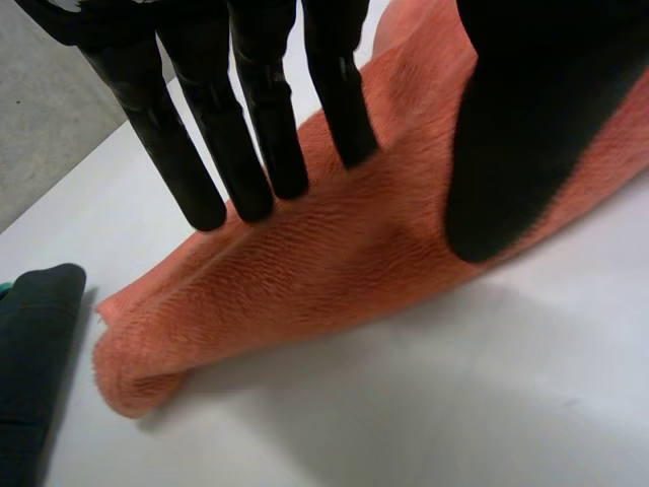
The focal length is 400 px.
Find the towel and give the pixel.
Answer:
(335,255)

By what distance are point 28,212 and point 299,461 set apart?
1.604 ft

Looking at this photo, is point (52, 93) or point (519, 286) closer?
point (519, 286)

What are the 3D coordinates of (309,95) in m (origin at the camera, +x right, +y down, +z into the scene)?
(-0.012, -0.117, 0.309)

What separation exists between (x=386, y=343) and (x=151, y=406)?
97 mm

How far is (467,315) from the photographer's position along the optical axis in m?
0.14

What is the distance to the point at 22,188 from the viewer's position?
0.47m

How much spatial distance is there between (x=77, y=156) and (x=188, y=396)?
1.539 ft

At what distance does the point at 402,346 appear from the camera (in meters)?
0.14

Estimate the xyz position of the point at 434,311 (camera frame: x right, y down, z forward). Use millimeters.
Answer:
(40, 24, 145)

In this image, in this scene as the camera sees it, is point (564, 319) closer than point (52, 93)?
Yes

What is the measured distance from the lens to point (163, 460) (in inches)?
5.84

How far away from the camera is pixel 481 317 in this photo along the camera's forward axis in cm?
13.7

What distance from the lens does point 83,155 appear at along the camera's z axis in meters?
0.51

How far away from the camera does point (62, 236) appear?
35.0 centimetres

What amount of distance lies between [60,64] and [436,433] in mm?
577

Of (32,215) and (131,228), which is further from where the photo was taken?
(32,215)

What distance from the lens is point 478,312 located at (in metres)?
0.14
